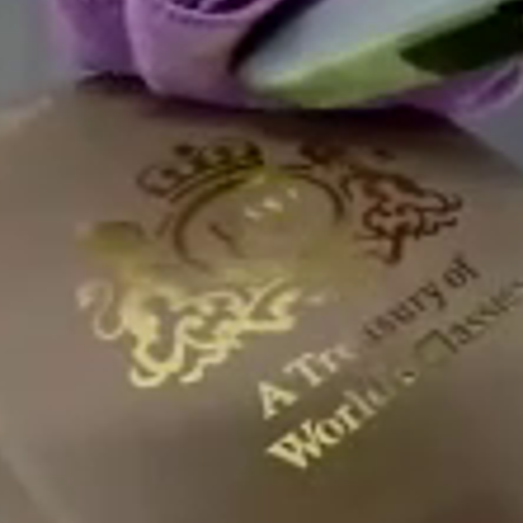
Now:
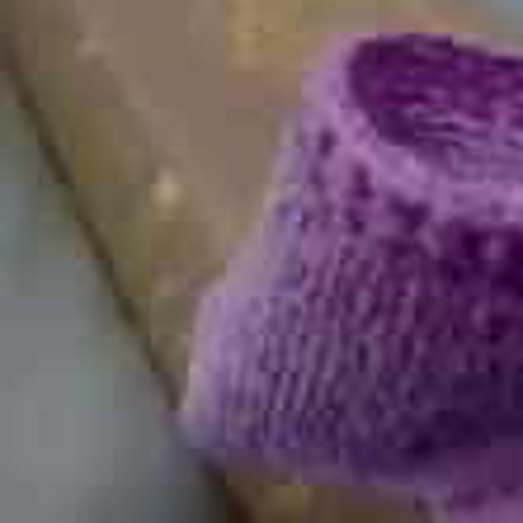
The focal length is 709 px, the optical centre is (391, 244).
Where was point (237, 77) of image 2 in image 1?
[144, 414]
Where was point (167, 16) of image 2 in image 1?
[47, 331]
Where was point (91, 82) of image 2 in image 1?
out of view
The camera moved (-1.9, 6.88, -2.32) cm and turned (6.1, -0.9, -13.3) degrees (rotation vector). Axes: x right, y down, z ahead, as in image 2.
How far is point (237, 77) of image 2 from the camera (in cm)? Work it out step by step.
Match in image 1: (144, 414)
Lens distortion: too large to triangulate
Depth ~ 14.6 cm
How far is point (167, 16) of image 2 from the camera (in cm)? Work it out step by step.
Match in image 1: (47, 331)
Lens distortion: too large to triangulate
Depth ~ 15.7 cm
